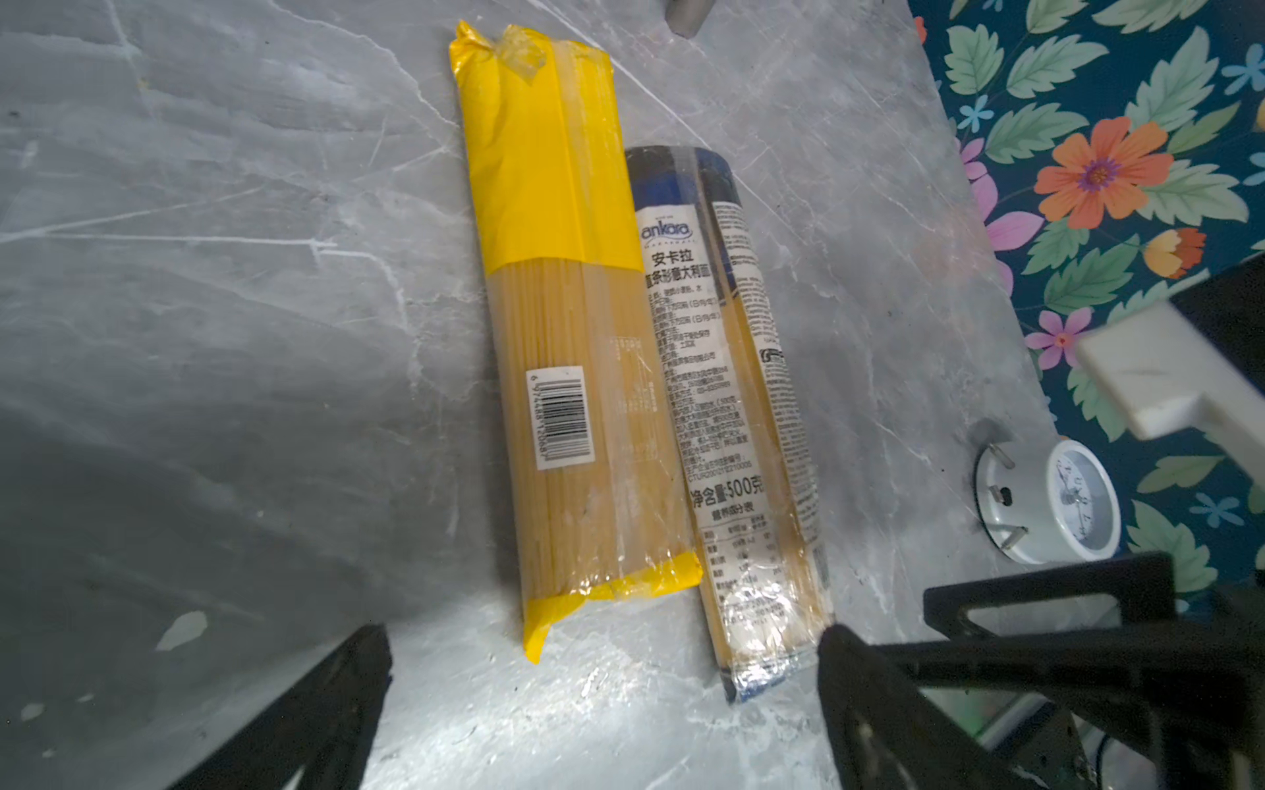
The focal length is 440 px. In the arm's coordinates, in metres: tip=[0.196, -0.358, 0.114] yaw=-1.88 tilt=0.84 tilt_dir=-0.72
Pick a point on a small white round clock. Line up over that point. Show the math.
Small white round clock: at (1078, 502)
Spot straight below the gripper: (498, 598)
Gap right in the picture ≈ 0.404 m
Gap up in the picture ≈ 0.045 m
Picture right, in the arm's axes = (cos(yaw), sin(yaw)) = (cos(-1.88), sin(-1.88)) = (-0.304, -0.953)
Picture up, in the arm's axes = (-sin(yaw), cos(yaw)) = (0.953, -0.304)
Move = gap right × picture right + gap up × picture up = 0.404 × (-0.304, -0.953) + 0.045 × (0.953, -0.304) = (-0.080, -0.399) m
New position = tip + move = (0.196, -0.358) + (-0.080, -0.399) = (0.116, -0.757) m
Distance to move = √((-0.080)² + (-0.399)²) = 0.407 m
Lined up before moving (within 0.02 m)? 0.407 ≥ 0.02, so no
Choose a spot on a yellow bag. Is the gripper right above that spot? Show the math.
Yellow bag: at (568, 356)
Spot straight below the gripper: (498, 598)
Gap right in the picture ≈ 0.016 m
Gap up in the picture ≈ 0.091 m
Picture right, in the arm's axes = (cos(yaw), sin(yaw)) = (cos(-1.88), sin(-1.88)) = (-0.304, -0.953)
Picture up, in the arm's axes = (-sin(yaw), cos(yaw)) = (0.953, -0.304)
Move = gap right × picture right + gap up × picture up = 0.016 × (-0.304, -0.953) + 0.091 × (0.953, -0.304) = (0.082, -0.043) m
New position = tip + move = (0.196, -0.358) + (0.082, -0.043) = (0.278, -0.401) m
Distance to move = √(0.082² + (-0.043)²) = 0.093 m
Lined up (within 0.02 m)? 0.093 ≥ 0.02, so no
